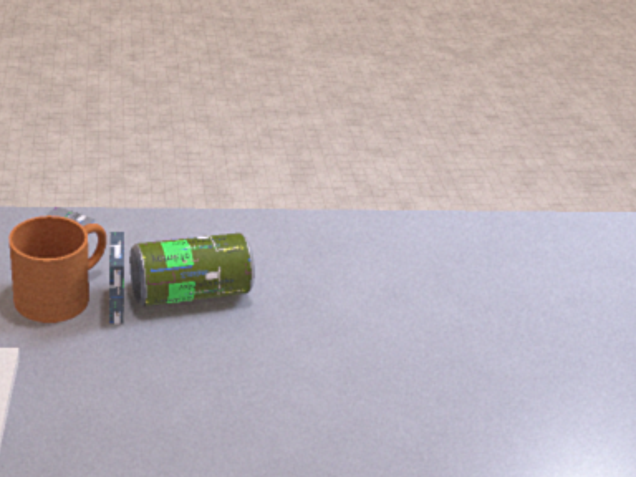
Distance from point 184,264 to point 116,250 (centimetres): 7 centimetres
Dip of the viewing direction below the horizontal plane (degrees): 35 degrees
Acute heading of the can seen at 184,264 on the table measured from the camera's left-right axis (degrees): 19 degrees
